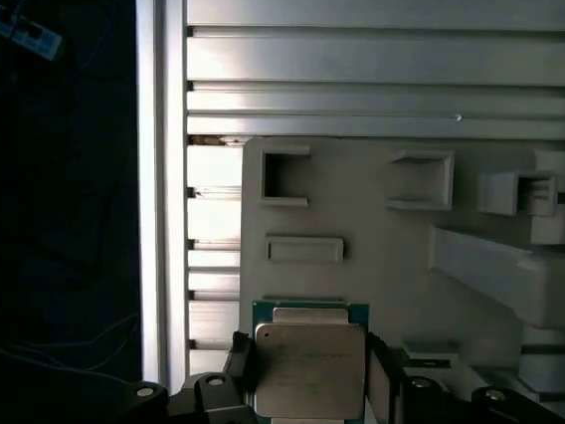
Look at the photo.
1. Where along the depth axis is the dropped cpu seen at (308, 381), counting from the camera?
roughly 14.9 cm
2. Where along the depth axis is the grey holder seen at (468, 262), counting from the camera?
roughly 23.3 cm
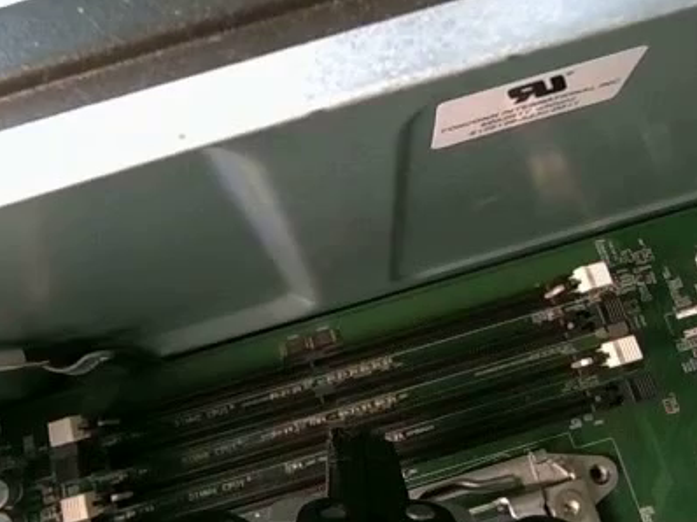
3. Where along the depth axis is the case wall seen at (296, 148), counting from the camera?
roughly 9.5 cm
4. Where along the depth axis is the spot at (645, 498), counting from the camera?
roughly 19.3 cm
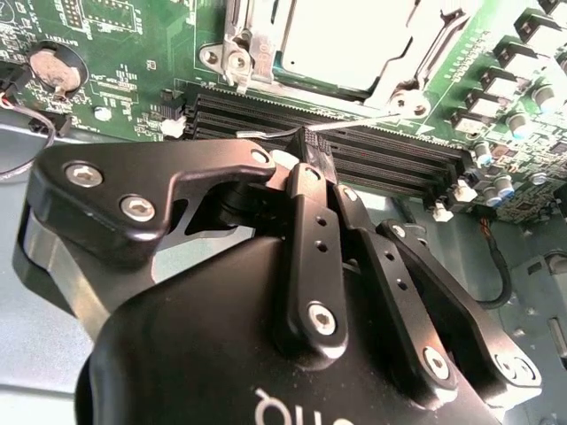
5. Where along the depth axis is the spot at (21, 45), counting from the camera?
roughly 15.2 cm
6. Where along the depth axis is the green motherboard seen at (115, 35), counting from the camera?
roughly 14.3 cm
